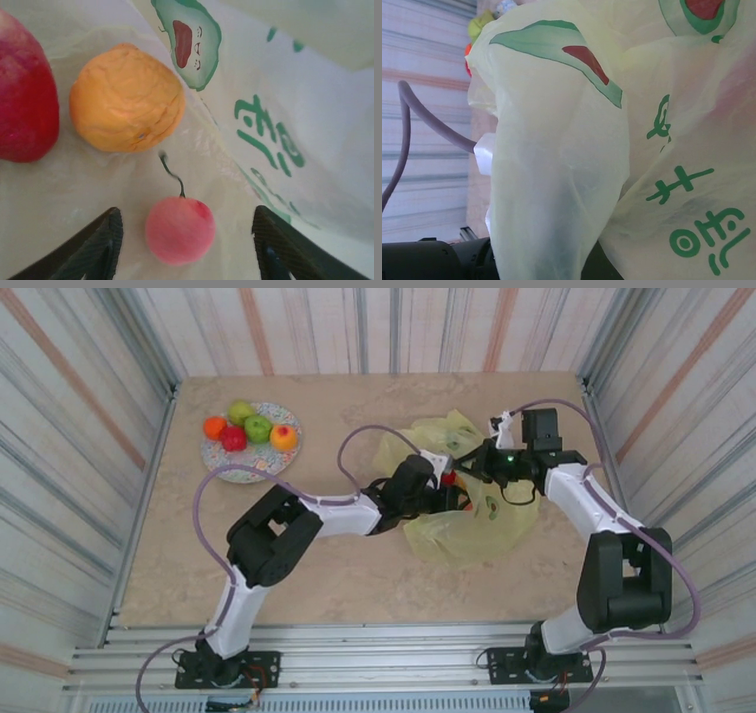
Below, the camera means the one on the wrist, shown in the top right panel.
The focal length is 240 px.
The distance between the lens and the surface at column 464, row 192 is 804 mm.
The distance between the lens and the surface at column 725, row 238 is 187 mm.
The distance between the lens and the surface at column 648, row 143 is 234 mm.
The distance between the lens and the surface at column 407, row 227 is 723 mm.
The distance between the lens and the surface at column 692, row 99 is 212 mm.
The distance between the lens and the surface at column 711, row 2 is 205 mm.
